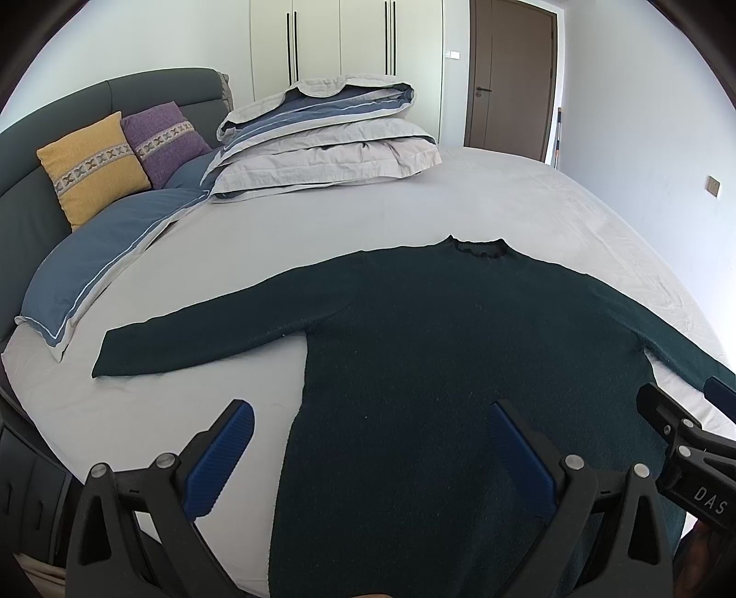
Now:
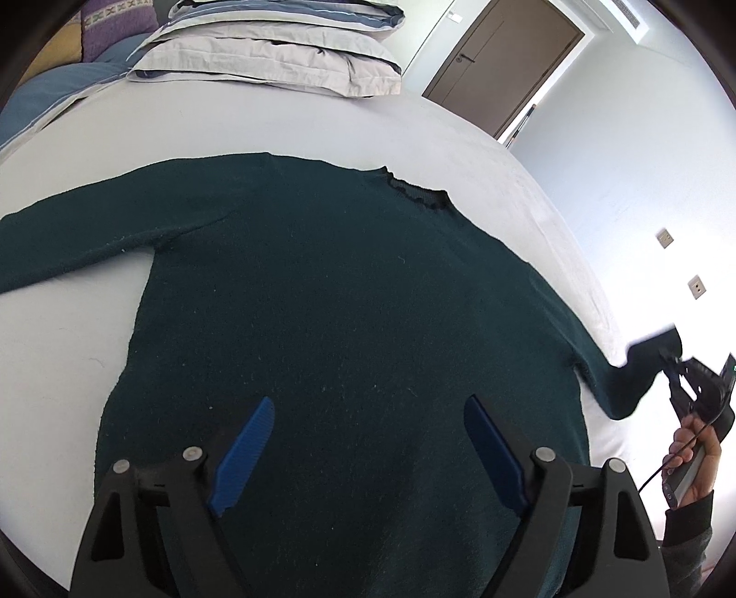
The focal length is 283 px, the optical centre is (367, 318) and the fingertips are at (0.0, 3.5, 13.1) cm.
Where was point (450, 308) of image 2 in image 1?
[520, 333]
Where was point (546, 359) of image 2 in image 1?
[613, 351]
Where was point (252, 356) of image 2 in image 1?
[389, 388]
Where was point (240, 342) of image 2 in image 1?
[380, 381]
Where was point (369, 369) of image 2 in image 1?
[465, 385]
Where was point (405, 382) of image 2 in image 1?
[491, 391]
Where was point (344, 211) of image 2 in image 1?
[429, 282]
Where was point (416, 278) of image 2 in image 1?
[490, 317]
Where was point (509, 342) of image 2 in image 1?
[575, 346]
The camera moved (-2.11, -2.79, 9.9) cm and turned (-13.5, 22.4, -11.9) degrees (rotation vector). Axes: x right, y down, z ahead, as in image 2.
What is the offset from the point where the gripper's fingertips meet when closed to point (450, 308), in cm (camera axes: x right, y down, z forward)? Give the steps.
Match in image 1: (520, 333)
Lens distortion: too large to triangulate
Depth by eye ≈ 25.2 cm
Right of the camera ≈ 7.6 cm
Down from the camera ≈ -0.9 cm
Offset = (right, down, depth) - fingertips = (7.6, -0.9, 25.2) - (0.0, 3.5, 13.1) = (7.6, -4.4, 12.1) cm
Between the fingers? no
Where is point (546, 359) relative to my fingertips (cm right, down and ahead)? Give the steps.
Match in image 1: (613, 351)
Lens distortion: too large to triangulate
Depth by eye ≈ 28.9 cm
Right of the camera ≈ 21.6 cm
Down from the camera ≈ 4.9 cm
Offset = (right, down, depth) - fingertips = (21.6, 4.9, 28.9) - (0.0, 3.5, 13.1) = (21.6, 1.4, 15.8) cm
Between the fingers? no
